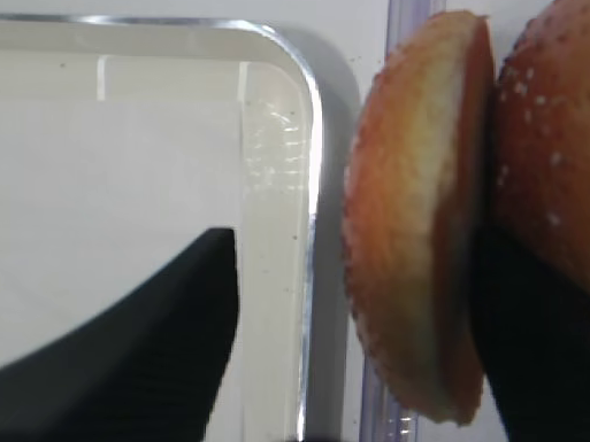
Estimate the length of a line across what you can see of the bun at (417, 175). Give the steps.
True size ≈ 7.6 cm
Edge pixels: (408, 407), (423, 25)
Apparent size = √((423 - 408)² + (407 - 25)²) = 382 px
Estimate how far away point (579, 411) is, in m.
0.07
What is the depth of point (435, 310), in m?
0.10
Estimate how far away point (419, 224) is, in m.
0.09
